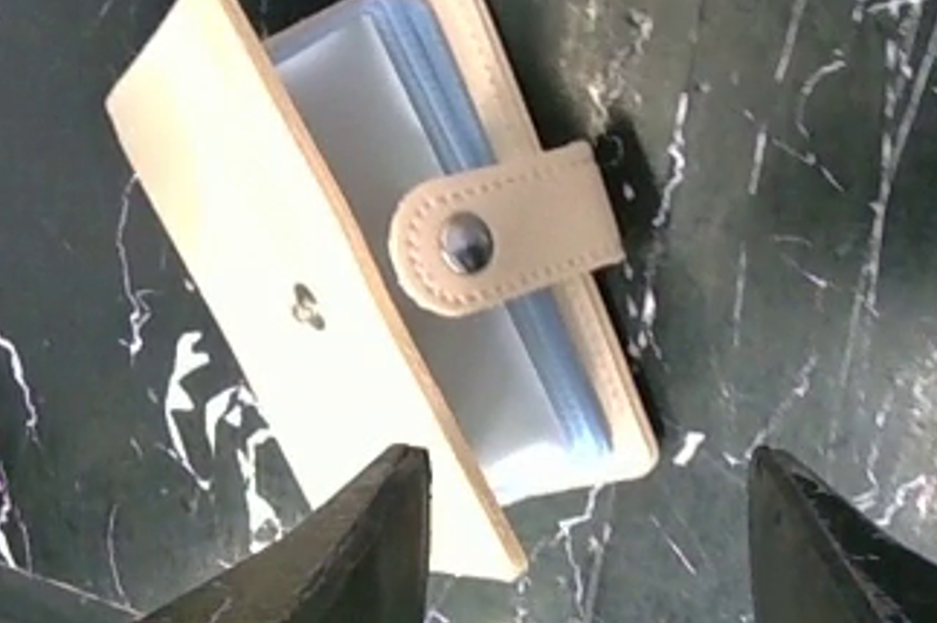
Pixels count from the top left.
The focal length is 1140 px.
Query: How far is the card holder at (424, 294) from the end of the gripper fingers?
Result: About 4 centimetres.
